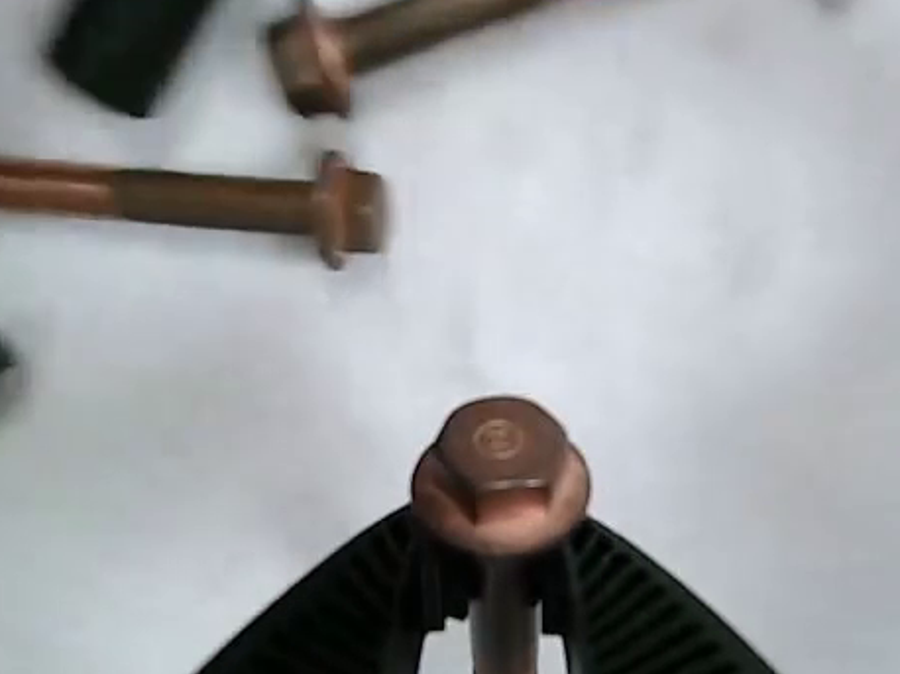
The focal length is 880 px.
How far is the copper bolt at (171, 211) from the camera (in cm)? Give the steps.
Real size ≈ 6.6 cm
Edge pixels: (16, 211), (384, 211)
Size in the image = 384 - 16 = 368 px
Distance from the camera = focal length · real size / size in the image = 880 · 6.6 / 368 = 15.8 cm
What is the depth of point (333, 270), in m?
0.160
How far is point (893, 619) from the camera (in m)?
0.202
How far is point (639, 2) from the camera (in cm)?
14.8
